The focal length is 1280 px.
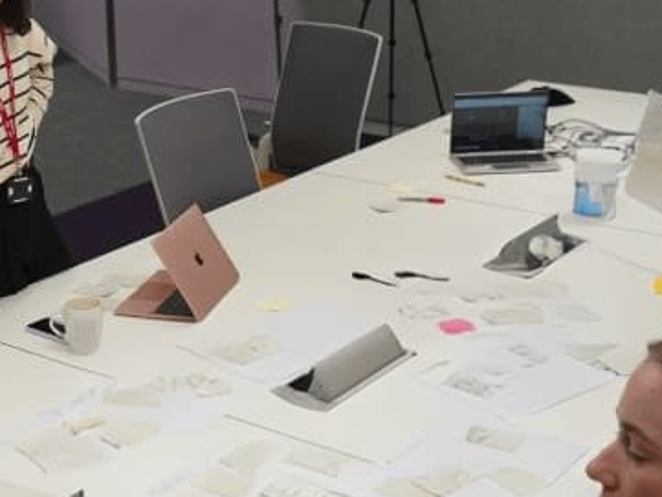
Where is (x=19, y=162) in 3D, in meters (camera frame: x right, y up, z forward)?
(-0.76, 0.21, 3.09)

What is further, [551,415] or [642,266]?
[642,266]

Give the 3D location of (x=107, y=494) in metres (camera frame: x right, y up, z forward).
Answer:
(-0.38, -0.42, 2.14)

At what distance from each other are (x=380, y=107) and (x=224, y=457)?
5098 millimetres

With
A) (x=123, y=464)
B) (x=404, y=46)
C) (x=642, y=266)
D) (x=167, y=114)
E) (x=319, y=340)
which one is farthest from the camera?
(x=404, y=46)

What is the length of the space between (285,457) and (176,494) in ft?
0.72

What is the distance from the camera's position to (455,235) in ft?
11.2

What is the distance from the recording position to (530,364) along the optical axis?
2646 millimetres

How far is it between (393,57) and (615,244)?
3.75 m

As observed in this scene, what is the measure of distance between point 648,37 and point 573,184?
8.32ft

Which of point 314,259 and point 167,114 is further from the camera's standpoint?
point 167,114

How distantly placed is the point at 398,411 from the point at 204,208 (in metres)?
1.62

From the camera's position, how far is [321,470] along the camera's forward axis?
222 centimetres

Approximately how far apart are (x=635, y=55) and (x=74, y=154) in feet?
9.49

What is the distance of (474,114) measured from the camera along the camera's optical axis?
4063 millimetres

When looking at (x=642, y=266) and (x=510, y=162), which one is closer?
(x=642, y=266)

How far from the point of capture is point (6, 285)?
300cm

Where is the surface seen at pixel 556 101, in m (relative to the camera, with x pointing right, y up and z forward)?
(0.82, 0.54, 4.81)

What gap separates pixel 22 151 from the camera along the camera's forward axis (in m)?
3.09

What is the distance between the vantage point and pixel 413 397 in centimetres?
250

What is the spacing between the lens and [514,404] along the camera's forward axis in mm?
2468

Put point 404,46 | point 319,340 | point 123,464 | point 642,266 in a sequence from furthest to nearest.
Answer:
point 404,46 → point 642,266 → point 319,340 → point 123,464

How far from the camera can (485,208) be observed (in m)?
3.65
